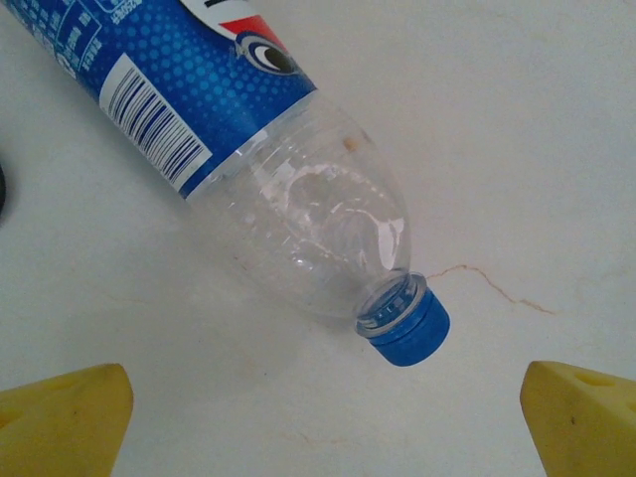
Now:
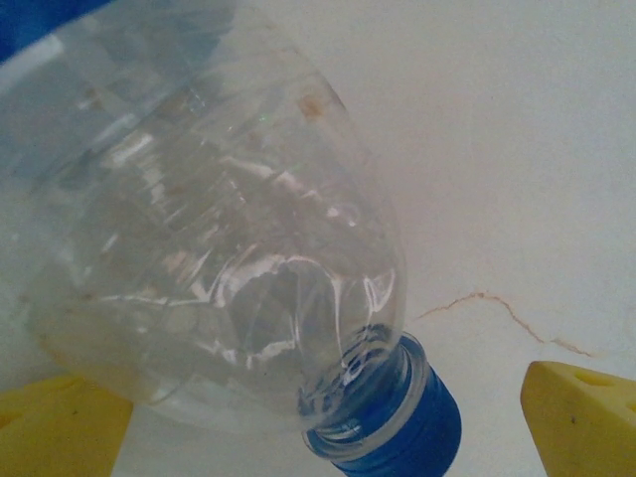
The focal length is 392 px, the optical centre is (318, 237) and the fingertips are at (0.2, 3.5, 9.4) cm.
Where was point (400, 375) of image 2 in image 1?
[410, 289]
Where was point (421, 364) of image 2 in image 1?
[423, 285]
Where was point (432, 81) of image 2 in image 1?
[421, 126]
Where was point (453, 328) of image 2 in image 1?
[446, 287]
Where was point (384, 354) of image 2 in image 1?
[400, 277]
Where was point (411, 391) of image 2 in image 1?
[416, 296]
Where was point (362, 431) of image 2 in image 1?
[388, 321]
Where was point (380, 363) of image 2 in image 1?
[397, 282]
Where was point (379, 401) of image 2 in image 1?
[396, 304]
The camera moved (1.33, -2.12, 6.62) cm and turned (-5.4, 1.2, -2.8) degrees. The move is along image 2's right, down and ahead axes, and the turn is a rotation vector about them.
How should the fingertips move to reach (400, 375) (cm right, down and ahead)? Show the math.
In image 1: (410, 289)
Lens distortion: small
Without the rotation = (410, 289) rotated by (5.4, -1.2, 2.8) degrees = (399, 256)
Disparity in y = 256 - 375 = -119 px
Pixels from centre = 256 - 237 = 19 px
Depth = (focal length · move down - pixels from centre · move ahead) / disparity = (392 · (-2.12) - 19 · 6.62) / (-119) = (-831.04 - 125.78) / (-119) = -956.82 / (-119) = 8.0 cm
Right of the camera = (x - centre x) · depth / focal length = (400 - 318) · 8.0 / 392 = 1.7 cm
Down from the camera = (y - centre y) · depth / focal length = (375 - 237) · 8.0 / 392 = 2.8 cm
Offset = (right, down, depth) - fingertips = (1.7, 2.8, 8.0) - (0.2, 3.5, 9.4) = (1.5, -0.7, -1.4) cm
Between the fingers? maybe
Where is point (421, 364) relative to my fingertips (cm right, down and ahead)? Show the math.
In image 1: (423, 285)
Lens distortion: small
Without the rotation = (423, 285) rotated by (5.4, -1.2, 2.8) degrees = (412, 252)
Disparity in y = 252 - 364 = -112 px
Pixels from centre = 252 - 237 = 15 px
Depth = (focal length · move down - pixels from centre · move ahead) / disparity = (392 · (-2.12) - 15 · 6.62) / (-112) = (-831.04 - 99.3) / (-112) = -930.34 / (-112) = 8.3 cm
Right of the camera = (x - centre x) · depth / focal length = (421 - 318) · 8.3 / 392 = 2.2 cm
Down from the camera = (y - centre y) · depth / focal length = (364 - 237) · 8.3 / 392 = 2.7 cm
Offset = (right, down, depth) - fingertips = (2.2, 2.7, 8.3) - (0.2, 3.5, 9.4) = (2.0, -0.8, -1.1) cm
Between the fingers? maybe
